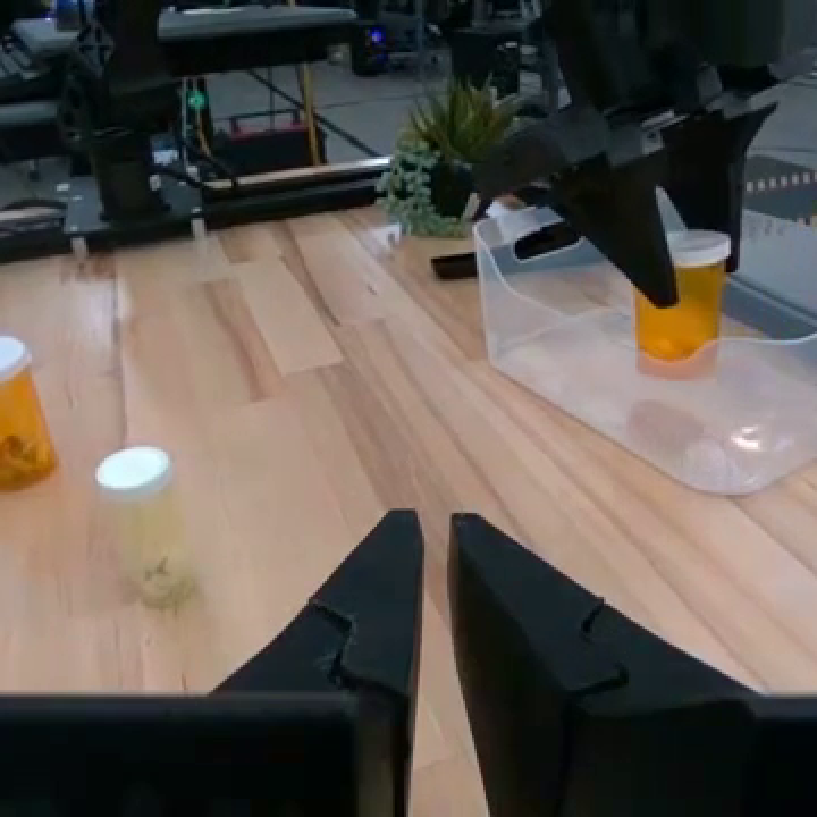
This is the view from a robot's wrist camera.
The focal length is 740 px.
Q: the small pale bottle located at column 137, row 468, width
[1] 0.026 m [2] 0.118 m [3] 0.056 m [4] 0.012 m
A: [1]
